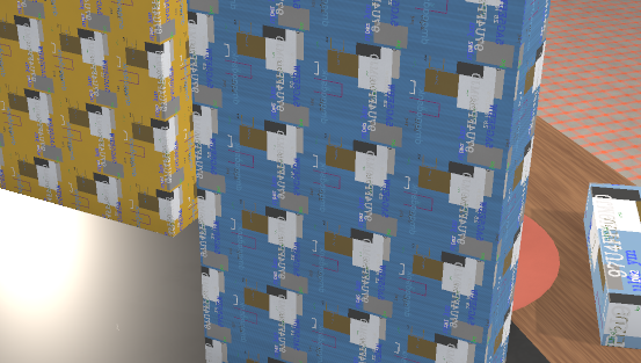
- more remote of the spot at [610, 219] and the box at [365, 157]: the spot at [610, 219]
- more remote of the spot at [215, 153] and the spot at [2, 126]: the spot at [2, 126]
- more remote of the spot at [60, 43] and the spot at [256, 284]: the spot at [60, 43]
